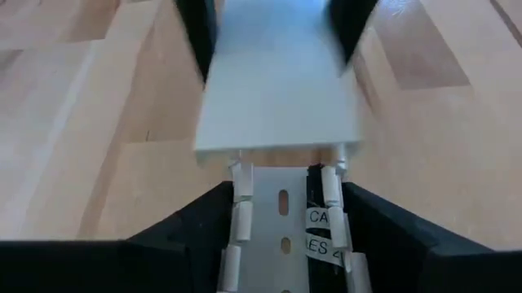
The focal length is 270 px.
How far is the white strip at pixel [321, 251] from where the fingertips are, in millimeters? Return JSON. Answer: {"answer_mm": 25}
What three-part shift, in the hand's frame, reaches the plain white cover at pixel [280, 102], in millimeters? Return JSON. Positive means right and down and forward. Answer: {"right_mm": -5, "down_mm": -41, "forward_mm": -16}
